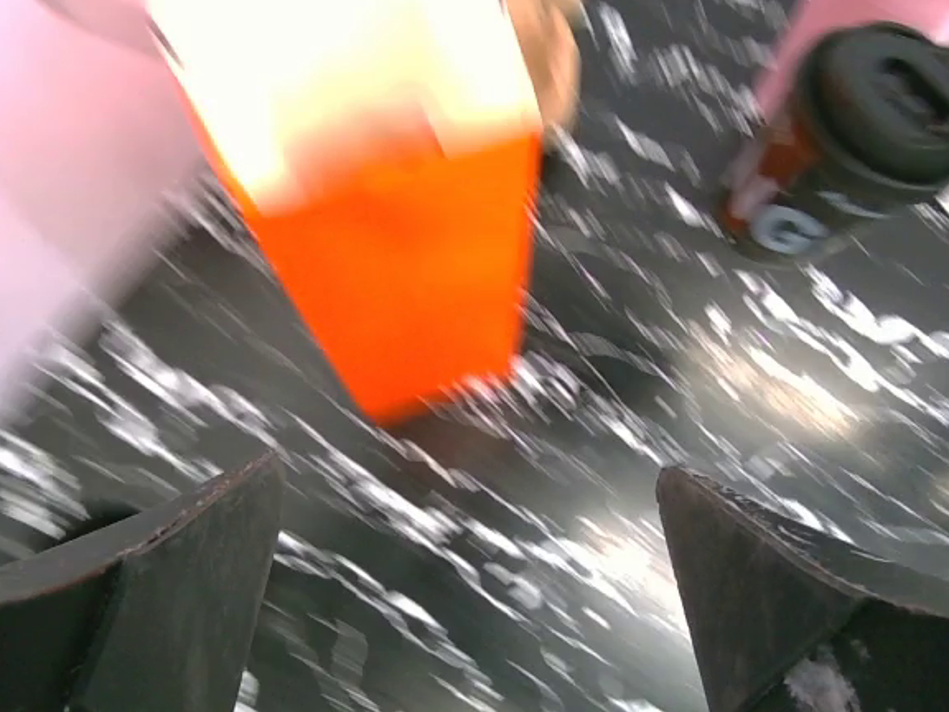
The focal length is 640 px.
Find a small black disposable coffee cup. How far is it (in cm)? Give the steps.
Location: (878, 124)
Edges: (781, 108), (917, 201)
Size in the image = √((917 − 781)² + (201 − 108)²) = 165 px
Actual size ≈ 7.0 cm
Distance from the camera = focal length × actual size ÷ size in the image = 640 × 7.0 ÷ 165 = 27.2 cm
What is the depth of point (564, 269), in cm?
49.0
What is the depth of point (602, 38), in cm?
55.4
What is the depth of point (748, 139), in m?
0.53
